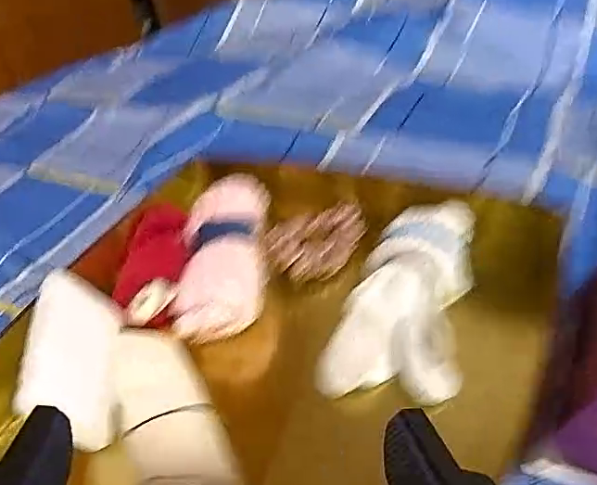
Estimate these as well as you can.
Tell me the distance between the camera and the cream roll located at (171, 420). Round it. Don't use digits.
twenty-six centimetres

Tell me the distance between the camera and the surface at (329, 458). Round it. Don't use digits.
twenty-six centimetres

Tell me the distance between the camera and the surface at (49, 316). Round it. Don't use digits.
thirty centimetres

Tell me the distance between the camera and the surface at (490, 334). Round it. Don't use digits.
thirty-one centimetres

